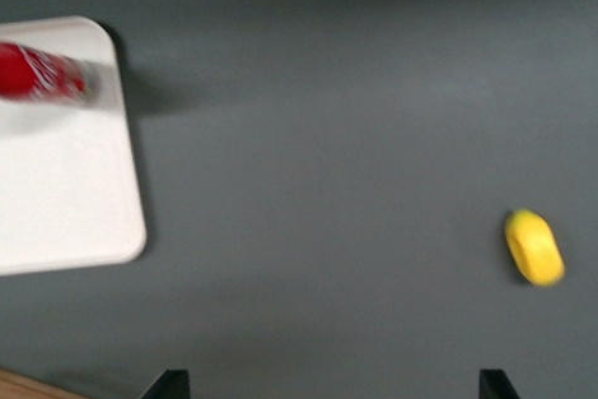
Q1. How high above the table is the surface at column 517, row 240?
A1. It's 36 millimeters up.

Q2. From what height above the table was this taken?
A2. The camera is at 544 millimeters.

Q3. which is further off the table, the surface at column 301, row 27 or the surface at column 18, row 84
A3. The surface at column 18, row 84 is higher.

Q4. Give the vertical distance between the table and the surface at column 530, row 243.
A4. It's 46 millimeters up.

